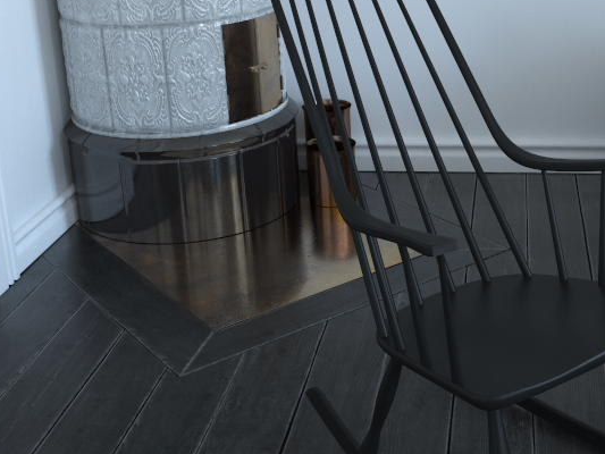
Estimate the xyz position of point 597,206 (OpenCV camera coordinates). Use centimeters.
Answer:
(96, -7, 321)

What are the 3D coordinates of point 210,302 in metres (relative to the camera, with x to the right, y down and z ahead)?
(-0.25, 0.20, 2.76)

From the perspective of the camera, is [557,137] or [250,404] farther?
[557,137]

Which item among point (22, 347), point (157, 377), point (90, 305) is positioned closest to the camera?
point (157, 377)

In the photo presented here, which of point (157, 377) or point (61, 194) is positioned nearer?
point (157, 377)

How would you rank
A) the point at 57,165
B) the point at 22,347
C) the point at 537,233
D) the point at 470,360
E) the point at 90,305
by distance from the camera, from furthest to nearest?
the point at 57,165 → the point at 537,233 → the point at 90,305 → the point at 22,347 → the point at 470,360

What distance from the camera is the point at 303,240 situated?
10.2ft

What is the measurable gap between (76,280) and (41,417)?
2.30ft

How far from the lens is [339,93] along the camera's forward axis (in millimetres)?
3578

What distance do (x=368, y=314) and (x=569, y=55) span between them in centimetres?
132

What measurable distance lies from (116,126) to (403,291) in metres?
1.02

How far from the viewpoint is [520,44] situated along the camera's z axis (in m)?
3.38

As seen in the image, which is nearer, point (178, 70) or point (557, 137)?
point (178, 70)

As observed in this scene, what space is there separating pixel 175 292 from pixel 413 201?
931 millimetres

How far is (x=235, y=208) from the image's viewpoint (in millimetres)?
3149

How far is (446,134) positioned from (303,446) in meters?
1.71

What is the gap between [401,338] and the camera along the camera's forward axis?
176 centimetres

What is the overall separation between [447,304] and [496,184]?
6.54ft

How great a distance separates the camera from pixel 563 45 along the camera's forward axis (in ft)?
11.0

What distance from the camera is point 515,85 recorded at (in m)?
3.44

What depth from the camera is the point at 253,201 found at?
3181 mm

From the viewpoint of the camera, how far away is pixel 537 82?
3418 mm

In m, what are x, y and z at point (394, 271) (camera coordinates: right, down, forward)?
(0.26, 0.13, 2.86)
